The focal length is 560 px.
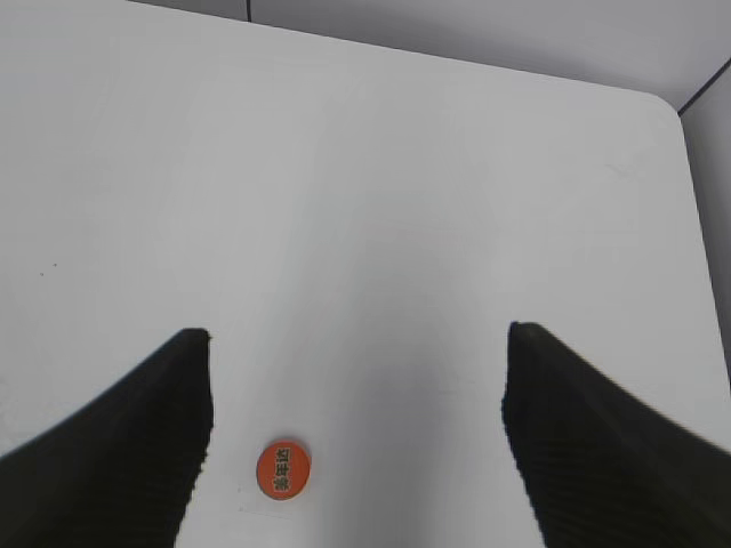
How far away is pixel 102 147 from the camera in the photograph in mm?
380

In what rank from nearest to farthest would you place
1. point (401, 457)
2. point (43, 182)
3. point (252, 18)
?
point (401, 457) → point (43, 182) → point (252, 18)

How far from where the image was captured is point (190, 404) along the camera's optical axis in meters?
0.104

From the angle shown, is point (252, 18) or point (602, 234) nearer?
point (602, 234)

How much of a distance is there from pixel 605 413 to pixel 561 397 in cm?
1.0

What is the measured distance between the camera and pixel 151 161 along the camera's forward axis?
1.246ft

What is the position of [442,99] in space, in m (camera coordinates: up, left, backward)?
(0.117, -0.057, -0.429)

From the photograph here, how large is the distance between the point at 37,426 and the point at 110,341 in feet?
0.183

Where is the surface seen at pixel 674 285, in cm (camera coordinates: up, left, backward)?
(-2.2, -20.8, -38.5)

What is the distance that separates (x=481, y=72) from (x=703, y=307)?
23.5 cm

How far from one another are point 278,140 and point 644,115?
11.30 inches

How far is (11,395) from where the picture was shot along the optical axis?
311mm

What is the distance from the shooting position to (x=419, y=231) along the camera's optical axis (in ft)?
1.246

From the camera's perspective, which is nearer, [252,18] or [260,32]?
[260,32]

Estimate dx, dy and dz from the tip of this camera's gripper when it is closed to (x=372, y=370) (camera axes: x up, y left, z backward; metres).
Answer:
(-0.045, -0.004, -0.216)

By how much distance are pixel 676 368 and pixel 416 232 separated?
7.36 inches

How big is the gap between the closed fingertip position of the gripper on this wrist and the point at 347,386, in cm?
21.8

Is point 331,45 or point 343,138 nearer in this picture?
point 343,138

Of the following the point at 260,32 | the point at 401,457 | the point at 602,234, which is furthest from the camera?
the point at 260,32

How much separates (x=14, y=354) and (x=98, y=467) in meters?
0.300

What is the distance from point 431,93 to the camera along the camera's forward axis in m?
0.430

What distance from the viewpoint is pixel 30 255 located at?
1.131 feet

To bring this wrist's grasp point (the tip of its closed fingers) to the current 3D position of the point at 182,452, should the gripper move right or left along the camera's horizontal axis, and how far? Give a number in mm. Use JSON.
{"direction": "left", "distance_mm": 32}

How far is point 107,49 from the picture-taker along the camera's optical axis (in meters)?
0.415

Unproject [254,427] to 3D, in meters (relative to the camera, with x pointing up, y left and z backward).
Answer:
(-0.098, 0.064, -0.317)

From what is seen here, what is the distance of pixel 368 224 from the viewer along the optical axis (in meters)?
0.378

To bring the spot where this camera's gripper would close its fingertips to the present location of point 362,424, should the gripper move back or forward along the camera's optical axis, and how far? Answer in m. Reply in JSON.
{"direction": "forward", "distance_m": 0.203}
